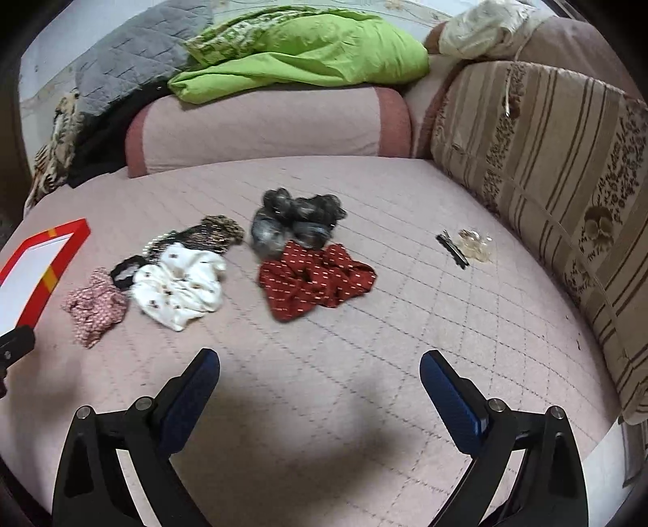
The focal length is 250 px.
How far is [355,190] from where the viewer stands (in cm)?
40.0

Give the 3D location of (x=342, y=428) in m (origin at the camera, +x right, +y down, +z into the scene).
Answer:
(0.016, 0.105, 0.154)

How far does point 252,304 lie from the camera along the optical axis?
231 mm

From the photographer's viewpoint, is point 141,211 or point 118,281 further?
point 141,211

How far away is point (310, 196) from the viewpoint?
378 mm

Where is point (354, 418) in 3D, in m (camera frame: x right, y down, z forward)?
(0.025, 0.100, 0.159)

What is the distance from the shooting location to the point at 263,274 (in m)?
0.232

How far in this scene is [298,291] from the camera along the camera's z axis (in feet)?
0.699

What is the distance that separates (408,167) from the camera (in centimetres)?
51.5

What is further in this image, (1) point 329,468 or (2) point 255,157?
(2) point 255,157

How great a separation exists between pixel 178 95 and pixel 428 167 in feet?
2.235

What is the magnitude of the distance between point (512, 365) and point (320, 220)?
0.245 m

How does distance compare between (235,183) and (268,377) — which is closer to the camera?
(268,377)

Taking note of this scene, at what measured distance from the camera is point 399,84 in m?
0.532

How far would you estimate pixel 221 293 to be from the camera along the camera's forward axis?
23.9 centimetres

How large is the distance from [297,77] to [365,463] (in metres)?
0.689

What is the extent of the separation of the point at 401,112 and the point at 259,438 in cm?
72.7

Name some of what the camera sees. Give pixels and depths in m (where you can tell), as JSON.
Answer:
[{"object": "hair clip", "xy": [453, 249], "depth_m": 0.296}, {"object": "striped brown cushion", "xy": [558, 182]}]
